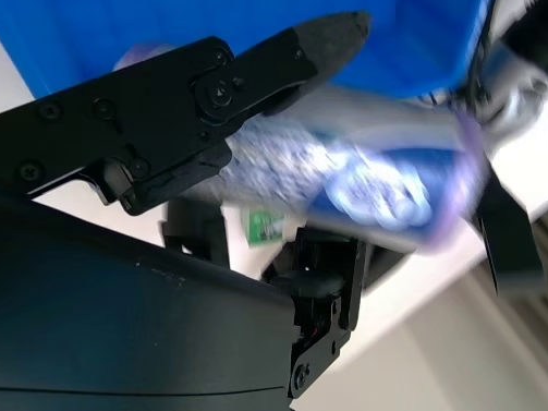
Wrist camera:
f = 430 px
Question: Using depth, how far is the point at (262, 256) from the point at (364, 385)?
(A) 84 centimeters (B) 298 centimeters (C) 44 centimeters (D) 158 centimeters
Answer: (A)

Question: Give the depth of the point at (76, 94) relative to the camera.
(A) 1 centimeter (B) 2 centimeters (C) 7 centimeters (D) 4 centimeters
Answer: (C)

Question: The point at (521, 362) and the point at (119, 12): distance?
(A) 162 centimeters (B) 74 centimeters
Answer: (A)

Question: closer to camera: the point at (404, 281) or the point at (262, 256)?
(A) the point at (404, 281) (B) the point at (262, 256)
Answer: (B)

